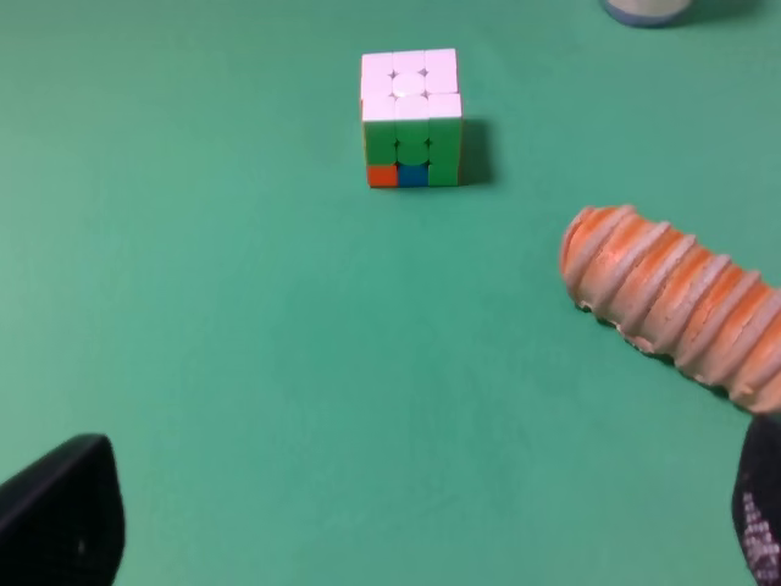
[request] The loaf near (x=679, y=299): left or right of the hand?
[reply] right
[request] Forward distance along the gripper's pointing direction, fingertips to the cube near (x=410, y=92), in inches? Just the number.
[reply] 12.7
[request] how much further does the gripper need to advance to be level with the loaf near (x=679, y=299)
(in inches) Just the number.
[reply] 8.9
